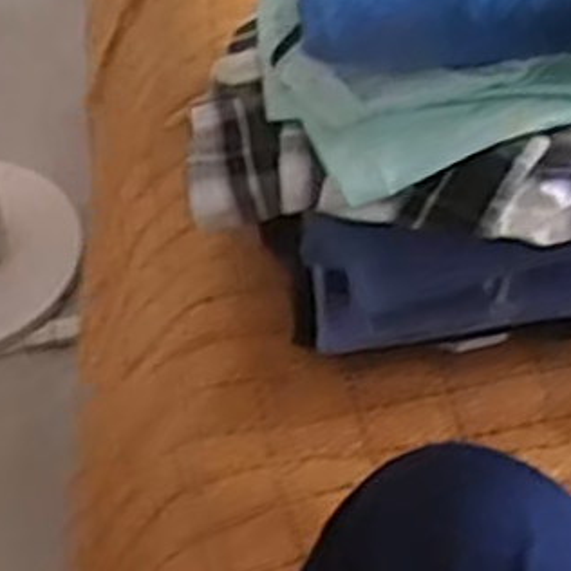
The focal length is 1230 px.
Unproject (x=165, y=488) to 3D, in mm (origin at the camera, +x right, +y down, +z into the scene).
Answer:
(-66, 113, 711)

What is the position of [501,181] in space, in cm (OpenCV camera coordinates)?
(10.9, -5.3, 61.6)

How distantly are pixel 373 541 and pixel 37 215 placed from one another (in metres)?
0.990

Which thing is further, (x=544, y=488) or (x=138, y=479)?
(x=138, y=479)

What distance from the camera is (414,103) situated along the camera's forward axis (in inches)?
24.71

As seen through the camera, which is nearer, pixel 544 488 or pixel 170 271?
pixel 544 488

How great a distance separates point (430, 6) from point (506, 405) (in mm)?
238

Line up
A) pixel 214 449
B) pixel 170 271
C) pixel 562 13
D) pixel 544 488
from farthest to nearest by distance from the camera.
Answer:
1. pixel 170 271
2. pixel 214 449
3. pixel 562 13
4. pixel 544 488

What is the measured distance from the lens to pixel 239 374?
73.2cm

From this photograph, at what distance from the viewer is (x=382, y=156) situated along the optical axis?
0.622 meters

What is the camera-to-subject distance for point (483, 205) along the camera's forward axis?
61.8 cm

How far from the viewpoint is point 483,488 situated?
500mm

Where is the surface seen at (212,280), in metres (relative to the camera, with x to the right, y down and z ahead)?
(-0.045, -0.003, 0.787)

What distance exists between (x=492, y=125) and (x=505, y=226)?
5.3 centimetres

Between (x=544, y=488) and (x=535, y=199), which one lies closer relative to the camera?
(x=544, y=488)

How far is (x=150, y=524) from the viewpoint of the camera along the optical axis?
71.1 centimetres

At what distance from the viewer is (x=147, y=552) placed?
2.323 ft

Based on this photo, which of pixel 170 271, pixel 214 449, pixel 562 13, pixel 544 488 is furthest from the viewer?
pixel 170 271

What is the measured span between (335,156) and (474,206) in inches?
2.98

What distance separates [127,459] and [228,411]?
0.253 ft

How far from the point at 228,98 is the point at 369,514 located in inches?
10.96

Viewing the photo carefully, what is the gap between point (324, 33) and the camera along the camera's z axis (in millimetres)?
596

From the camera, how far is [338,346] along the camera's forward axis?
0.721 m
